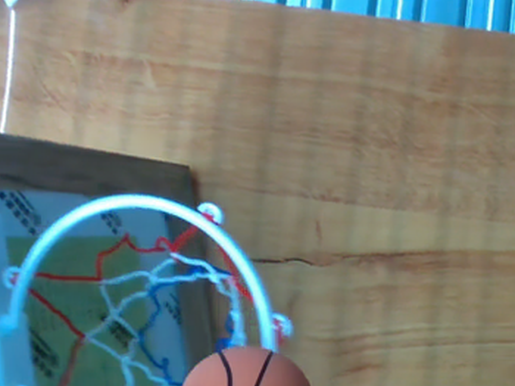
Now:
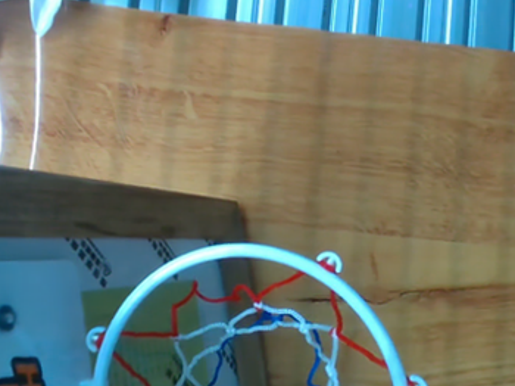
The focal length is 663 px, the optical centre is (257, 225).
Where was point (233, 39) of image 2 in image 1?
[191, 11]
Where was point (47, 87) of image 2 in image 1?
[16, 55]
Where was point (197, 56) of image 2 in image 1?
[157, 28]
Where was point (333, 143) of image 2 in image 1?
[284, 113]
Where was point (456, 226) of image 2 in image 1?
[399, 194]
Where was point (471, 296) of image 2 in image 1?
[410, 262]
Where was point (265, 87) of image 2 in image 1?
[221, 58]
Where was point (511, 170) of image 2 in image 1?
[455, 142]
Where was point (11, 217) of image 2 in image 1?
out of view
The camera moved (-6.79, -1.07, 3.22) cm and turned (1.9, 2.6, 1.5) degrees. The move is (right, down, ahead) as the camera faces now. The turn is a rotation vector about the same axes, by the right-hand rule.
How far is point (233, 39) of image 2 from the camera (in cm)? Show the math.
Same point in image 1: (191, 11)
Lens distortion: small
With the camera's turn undone = (191, 11) rotated by (-1.9, -2.6, -1.5) degrees = (156, 36)
Shift in x = 156 - 233 = -77 px
Pixels from centre = 156 - 257 = -101 px
Depth = (focal length * move right - pixels from centre * move ahead) / shift = (663 * (-6.79) - (-101) * 3.22) / (-77) = (-4501.77 - (-325.22)) / (-77) = -4176.55 / (-77) = 54.2 cm
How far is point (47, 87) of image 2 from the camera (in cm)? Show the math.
Same point in image 1: (16, 55)
Lens distortion: small
With the camera's turn undone = (16, 55) rotated by (-1.9, -2.6, -1.5) degrees = (-21, 82)
Shift in x = -21 - 47 = -68 px
Pixels from centre = -21 - 257 = -278 px
Depth = (focal length * move right - pixels from centre * move ahead) / shift = (663 * (-6.79) - (-278) * 3.22) / (-68) = (-4501.77 - (-895.16)) / (-68) = -3606.61 / (-68) = 53.0 cm
